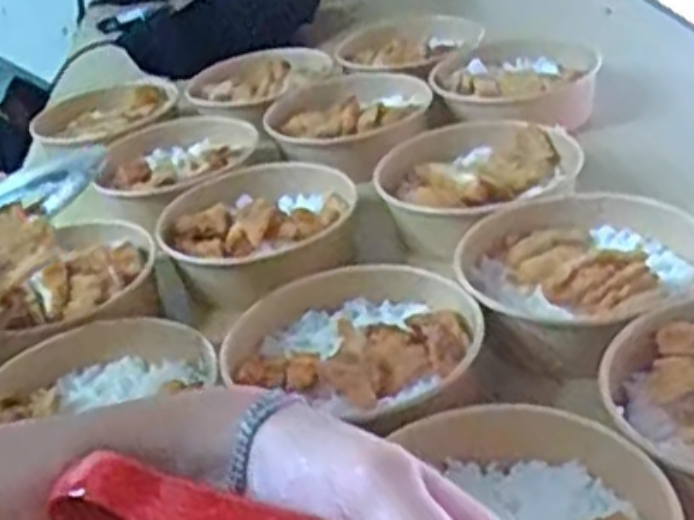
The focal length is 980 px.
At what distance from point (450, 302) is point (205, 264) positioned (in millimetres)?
175

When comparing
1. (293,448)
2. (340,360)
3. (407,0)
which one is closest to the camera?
(293,448)

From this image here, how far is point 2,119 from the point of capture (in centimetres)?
220.9

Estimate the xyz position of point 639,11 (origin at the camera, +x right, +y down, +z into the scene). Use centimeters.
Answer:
(30.8, -26.2, 104.4)

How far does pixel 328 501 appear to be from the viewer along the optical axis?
261mm

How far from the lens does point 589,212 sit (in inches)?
25.17

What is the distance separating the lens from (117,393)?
1.892ft

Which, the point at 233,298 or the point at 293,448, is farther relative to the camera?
the point at 233,298

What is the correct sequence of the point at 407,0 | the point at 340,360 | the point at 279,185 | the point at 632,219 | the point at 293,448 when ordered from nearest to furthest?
the point at 293,448 < the point at 340,360 < the point at 632,219 < the point at 279,185 < the point at 407,0

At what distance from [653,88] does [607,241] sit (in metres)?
0.321

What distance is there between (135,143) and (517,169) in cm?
34.7

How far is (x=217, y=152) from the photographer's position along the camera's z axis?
2.711 ft

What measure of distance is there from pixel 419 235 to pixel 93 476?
454mm

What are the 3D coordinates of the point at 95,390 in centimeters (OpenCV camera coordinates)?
(-14.7, 7.6, 57.3)

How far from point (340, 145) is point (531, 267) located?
245mm

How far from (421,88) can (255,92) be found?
0.566ft

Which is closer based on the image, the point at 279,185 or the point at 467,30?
the point at 279,185

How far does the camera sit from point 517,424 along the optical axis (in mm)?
478

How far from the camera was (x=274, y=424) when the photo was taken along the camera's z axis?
0.946ft

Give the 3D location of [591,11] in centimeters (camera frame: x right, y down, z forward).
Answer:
(26.3, -26.7, 106.4)

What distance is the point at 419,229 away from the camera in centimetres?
70.8

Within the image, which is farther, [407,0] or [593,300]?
[407,0]

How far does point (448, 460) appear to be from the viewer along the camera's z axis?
480mm
